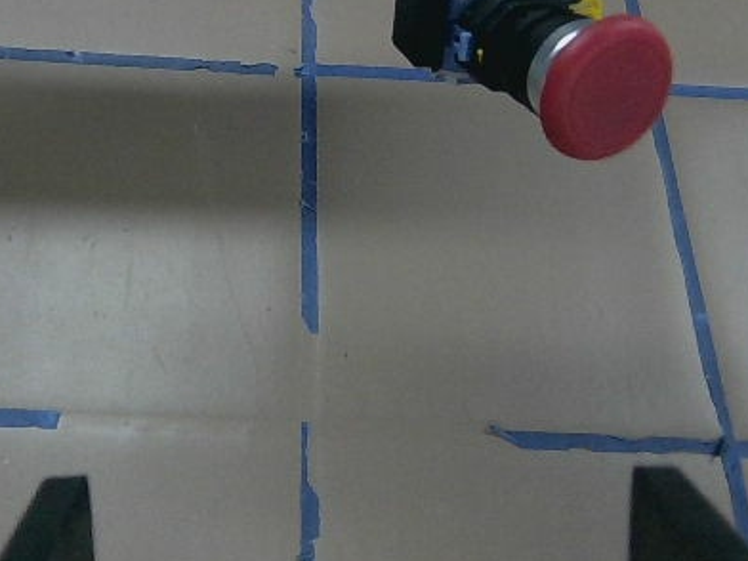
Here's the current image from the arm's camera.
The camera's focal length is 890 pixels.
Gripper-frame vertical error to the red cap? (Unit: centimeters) up by 7.6 cm
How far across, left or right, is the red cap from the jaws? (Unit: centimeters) right by 8.7 cm
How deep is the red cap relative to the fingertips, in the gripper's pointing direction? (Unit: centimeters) ~12.5 cm
